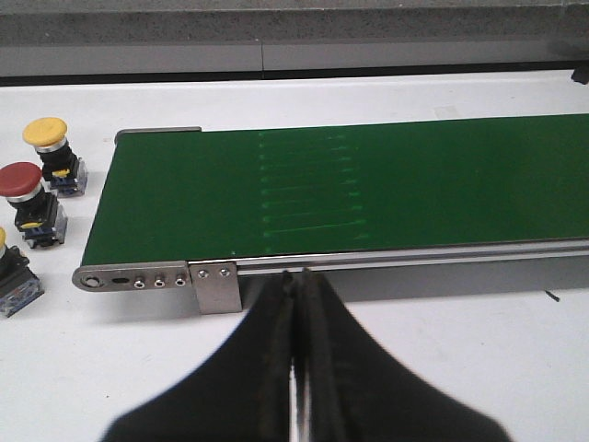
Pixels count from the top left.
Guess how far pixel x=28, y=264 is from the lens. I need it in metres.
0.403
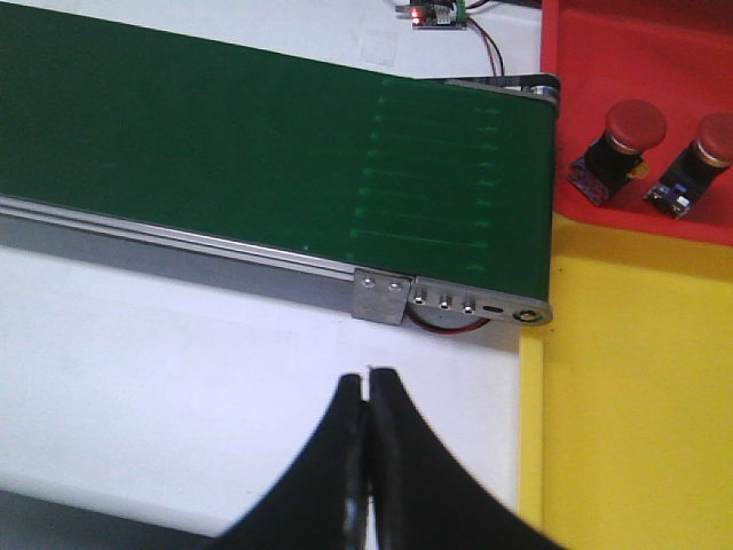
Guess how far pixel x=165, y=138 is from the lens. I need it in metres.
0.351
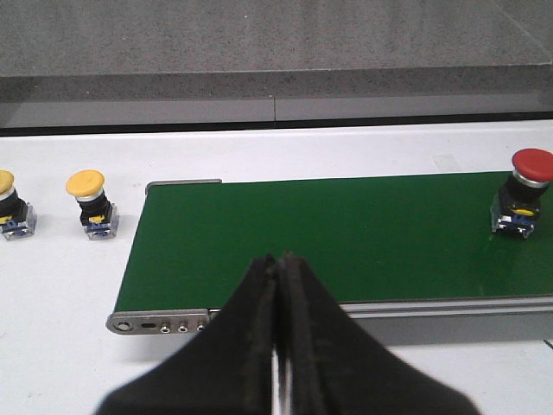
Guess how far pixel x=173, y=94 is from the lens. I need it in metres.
0.590
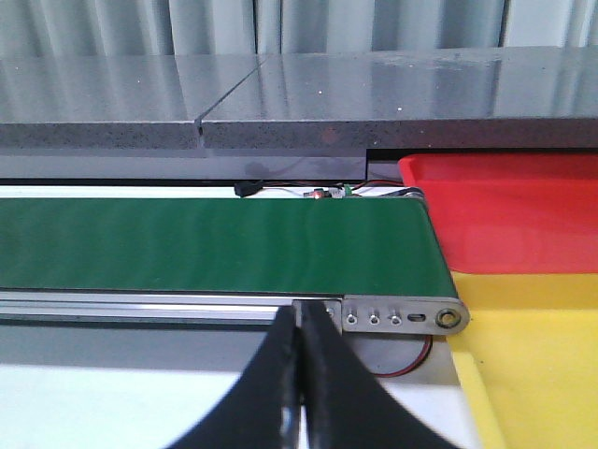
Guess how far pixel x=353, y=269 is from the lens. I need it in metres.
0.331
